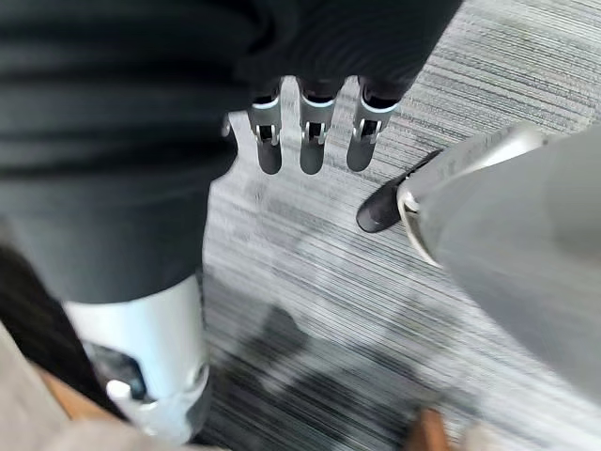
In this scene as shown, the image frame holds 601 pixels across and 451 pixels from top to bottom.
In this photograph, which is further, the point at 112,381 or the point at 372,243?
the point at 372,243

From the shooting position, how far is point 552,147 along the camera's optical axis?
14.8 cm

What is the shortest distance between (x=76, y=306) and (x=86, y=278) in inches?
0.47

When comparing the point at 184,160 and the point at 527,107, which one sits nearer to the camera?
the point at 184,160

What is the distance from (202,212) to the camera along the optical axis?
76mm

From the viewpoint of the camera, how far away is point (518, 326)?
6.33 inches

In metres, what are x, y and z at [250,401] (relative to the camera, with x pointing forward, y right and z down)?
(0.627, -0.094, 0.365)

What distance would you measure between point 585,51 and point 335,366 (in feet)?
2.32

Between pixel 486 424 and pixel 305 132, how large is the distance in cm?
64.7

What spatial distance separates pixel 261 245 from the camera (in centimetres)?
60.5

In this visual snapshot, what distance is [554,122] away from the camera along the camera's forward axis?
465 mm

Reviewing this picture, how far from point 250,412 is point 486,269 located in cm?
62.5

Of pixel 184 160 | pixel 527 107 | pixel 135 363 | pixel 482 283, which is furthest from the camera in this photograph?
pixel 527 107

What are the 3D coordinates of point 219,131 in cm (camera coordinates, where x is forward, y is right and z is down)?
(5.9, -1.5, -2.2)

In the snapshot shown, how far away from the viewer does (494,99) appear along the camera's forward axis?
1.587 ft

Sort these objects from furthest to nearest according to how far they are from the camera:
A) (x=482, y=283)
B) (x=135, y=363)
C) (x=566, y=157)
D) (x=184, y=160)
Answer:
(x=482, y=283) → (x=566, y=157) → (x=135, y=363) → (x=184, y=160)

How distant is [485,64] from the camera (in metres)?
0.48

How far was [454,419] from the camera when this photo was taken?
532mm

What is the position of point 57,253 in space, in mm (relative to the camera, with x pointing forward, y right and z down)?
(61, -51, 4)

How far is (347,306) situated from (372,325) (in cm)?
5.9

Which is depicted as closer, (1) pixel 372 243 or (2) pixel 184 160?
(2) pixel 184 160

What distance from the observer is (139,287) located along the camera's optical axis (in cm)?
7.3

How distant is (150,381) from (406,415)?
607 mm
